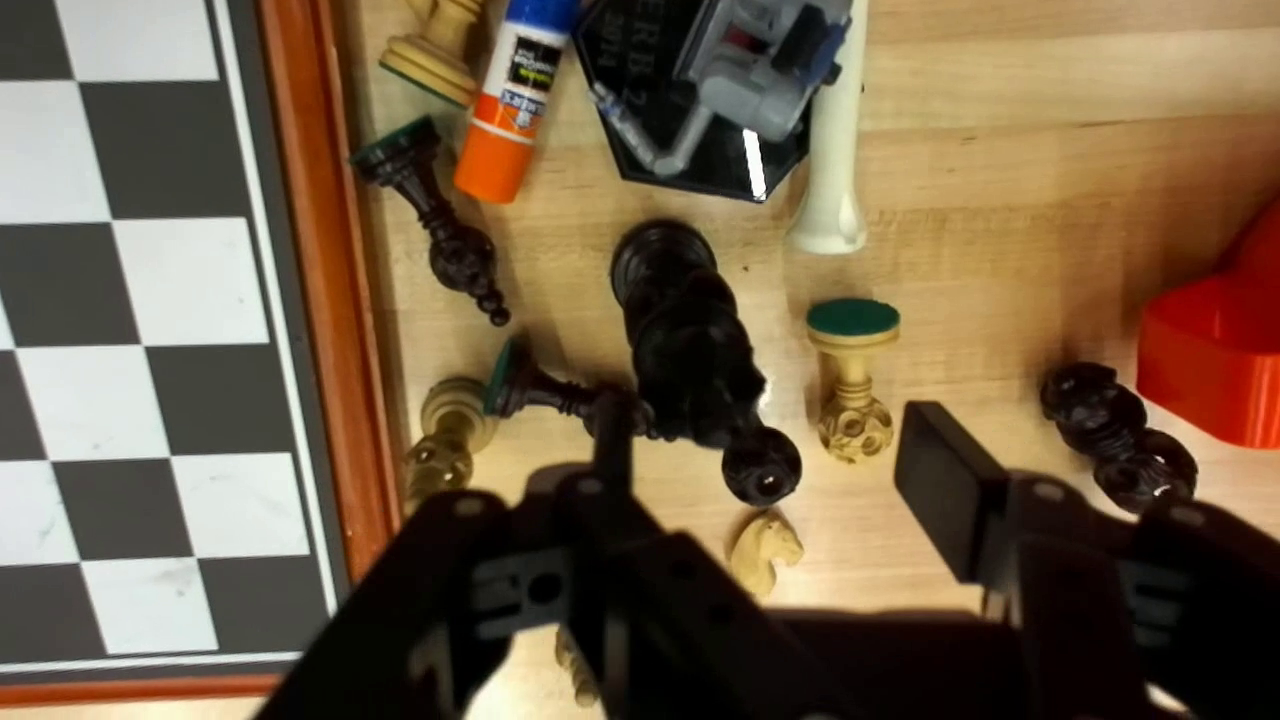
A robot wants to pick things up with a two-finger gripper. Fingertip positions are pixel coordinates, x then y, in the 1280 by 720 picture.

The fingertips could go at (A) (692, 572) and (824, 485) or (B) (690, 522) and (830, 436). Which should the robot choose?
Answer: A

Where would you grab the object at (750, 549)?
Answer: [[710, 562], [821, 522]]

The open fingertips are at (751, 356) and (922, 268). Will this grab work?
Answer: No

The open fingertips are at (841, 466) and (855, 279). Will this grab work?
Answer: Yes

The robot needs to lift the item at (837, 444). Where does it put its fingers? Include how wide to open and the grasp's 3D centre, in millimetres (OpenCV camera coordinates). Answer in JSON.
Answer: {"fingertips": [[793, 380], [909, 374]], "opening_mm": 42, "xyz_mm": [75, 6, 261]}

